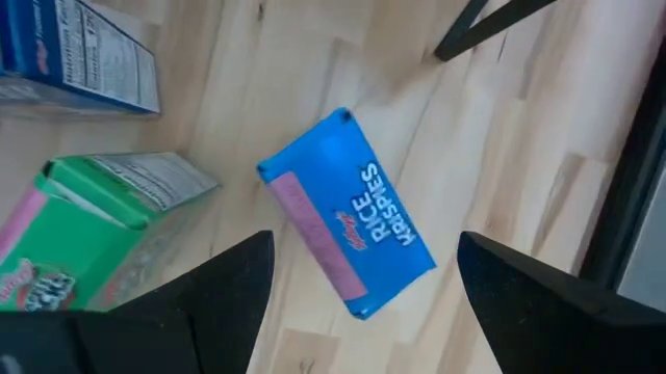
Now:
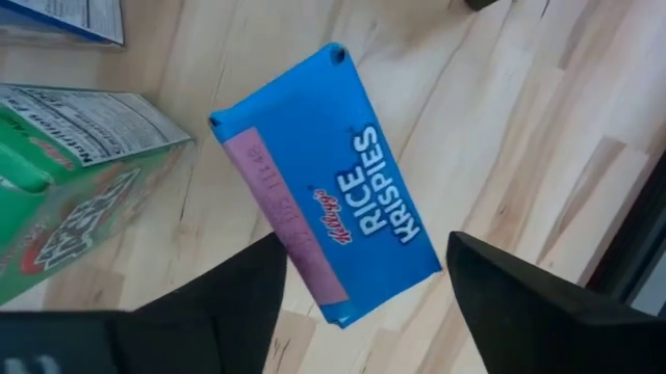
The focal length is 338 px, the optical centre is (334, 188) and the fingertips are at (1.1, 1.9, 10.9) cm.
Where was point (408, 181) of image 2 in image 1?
[404, 200]
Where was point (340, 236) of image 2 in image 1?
[357, 244]
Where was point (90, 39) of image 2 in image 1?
[137, 113]
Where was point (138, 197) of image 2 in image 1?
[180, 237]
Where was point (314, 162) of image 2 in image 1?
[334, 191]
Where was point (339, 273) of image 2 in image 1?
[359, 273]
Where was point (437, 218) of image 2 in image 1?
[435, 228]
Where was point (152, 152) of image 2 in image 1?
[197, 197]
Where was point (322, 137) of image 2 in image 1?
[340, 173]
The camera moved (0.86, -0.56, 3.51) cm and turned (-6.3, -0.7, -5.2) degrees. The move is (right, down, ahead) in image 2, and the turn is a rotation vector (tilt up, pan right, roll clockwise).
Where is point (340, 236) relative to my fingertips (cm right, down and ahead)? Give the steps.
In image 1: (357, 244)
Lens distortion: small
With the camera's turn undone = (357, 244) rotated by (6.3, 0.7, 5.2) degrees = (357, 208)
Shift in y = 208 - 236 = -28 px
Pixels from centre = 208 - 188 = 20 px
Depth = (focal length · move down - pixels from centre · move ahead) / shift = (338 · (-0.56) - 20 · 3.51) / (-28) = (-189.28 - 70.2) / (-28) = -259.48 / (-28) = 9.3 cm
Right of the camera = (x - centre x) · depth / focal length = (340 - 334) · 9.3 / 338 = 0.2 cm
Down from the camera = (y - centre y) · depth / focal length = (236 - 188) · 9.3 / 338 = 1.3 cm
Offset = (right, down, depth) - fingertips = (0.2, 1.3, 9.3) - (1.1, 1.9, 10.9) = (-0.9, -0.6, -1.6) cm
Between the fingers? maybe
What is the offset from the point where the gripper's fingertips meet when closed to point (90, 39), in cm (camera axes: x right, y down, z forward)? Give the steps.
In image 1: (137, 113)
Lens distortion: small
With the camera's turn undone = (137, 113) rotated by (6.3, 0.7, 5.2) degrees = (145, 55)
Shift in x = 145 - 90 = 55 px
Pixels from centre = 145 - 334 = -189 px
Depth = (focal length · move right - pixels from centre · move ahead) / shift = (338 · 0.86 - (-189) · 3.51) / 55 = (290.68 - (-663.39)) / 55 = 954.07 / 55 = 17.3 cm
Right of the camera ≈ -12.7 cm
Down from the camera ≈ -7.7 cm
Offset = (right, down, depth) - fingertips = (-12.7, -7.7, 17.3) - (1.1, 1.9, 10.9) = (-13.8, -9.6, 6.4) cm
Between the fingers? no
